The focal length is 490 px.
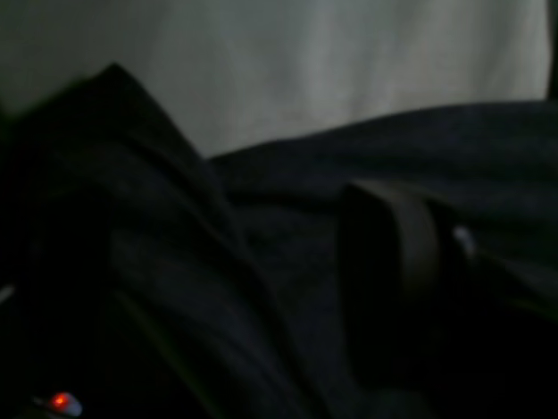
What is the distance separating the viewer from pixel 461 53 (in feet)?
0.944

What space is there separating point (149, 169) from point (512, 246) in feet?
0.686

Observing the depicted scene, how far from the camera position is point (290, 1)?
0.796 ft

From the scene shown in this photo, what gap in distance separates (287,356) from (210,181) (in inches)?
3.28

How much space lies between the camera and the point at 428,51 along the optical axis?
278 mm

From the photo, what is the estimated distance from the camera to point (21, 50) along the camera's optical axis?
7.32 inches

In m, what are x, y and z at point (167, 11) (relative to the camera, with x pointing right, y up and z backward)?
(-0.050, 0.087, -0.215)

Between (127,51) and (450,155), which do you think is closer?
(127,51)

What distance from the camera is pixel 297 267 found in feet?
0.741

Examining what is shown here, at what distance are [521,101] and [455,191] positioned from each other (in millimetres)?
76

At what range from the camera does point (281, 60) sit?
0.779ft

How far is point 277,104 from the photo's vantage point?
0.768ft

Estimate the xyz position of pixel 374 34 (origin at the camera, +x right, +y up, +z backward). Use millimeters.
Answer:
(48, 90, -263)

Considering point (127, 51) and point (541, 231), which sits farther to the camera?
point (541, 231)

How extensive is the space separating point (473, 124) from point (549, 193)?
0.212 feet

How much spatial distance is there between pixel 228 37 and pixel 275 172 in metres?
0.065

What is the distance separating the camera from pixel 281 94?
0.773ft

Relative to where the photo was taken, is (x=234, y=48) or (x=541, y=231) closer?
(x=234, y=48)

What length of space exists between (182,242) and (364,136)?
0.111 meters

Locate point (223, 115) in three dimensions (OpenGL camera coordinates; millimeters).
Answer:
(-26, 42, -221)

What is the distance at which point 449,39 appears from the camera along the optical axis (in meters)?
0.285
